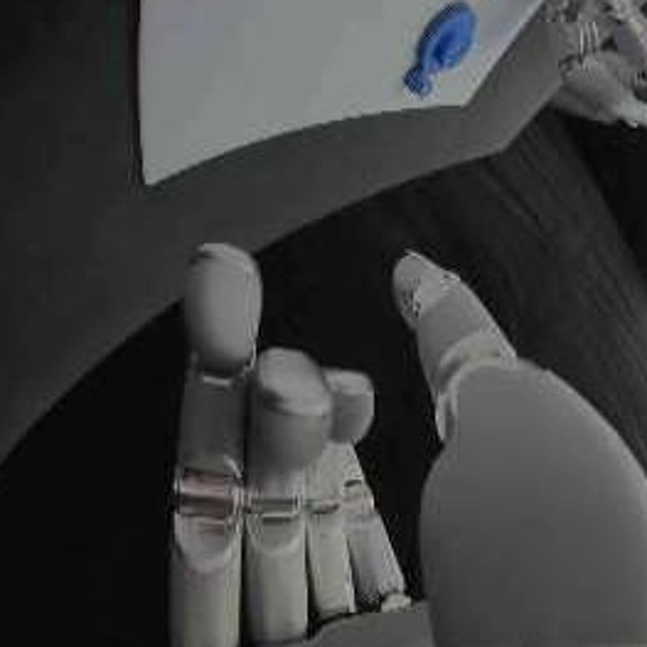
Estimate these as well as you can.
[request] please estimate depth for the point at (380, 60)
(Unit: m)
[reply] 0.241
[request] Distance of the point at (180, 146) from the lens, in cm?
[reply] 19.0
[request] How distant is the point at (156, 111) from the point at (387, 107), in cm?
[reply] 21.6
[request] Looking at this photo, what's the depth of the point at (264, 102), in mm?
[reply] 209
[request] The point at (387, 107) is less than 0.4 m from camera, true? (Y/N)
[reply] Y.
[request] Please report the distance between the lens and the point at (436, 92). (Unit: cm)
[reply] 33.1
